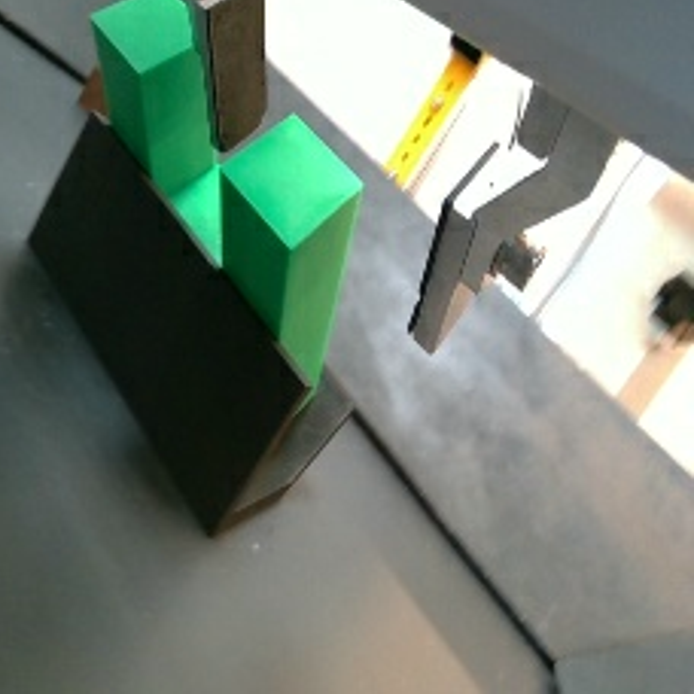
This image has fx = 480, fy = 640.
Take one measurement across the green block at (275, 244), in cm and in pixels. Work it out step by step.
Real size ≈ 3.9 cm
Opposite edges: (224, 233), (346, 260)
Apparent size = sqrt((346 - 224)^2 + (260 - 233)^2) = 125 px
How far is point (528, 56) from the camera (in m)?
0.065
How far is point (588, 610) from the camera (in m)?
0.324
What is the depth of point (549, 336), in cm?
43.7
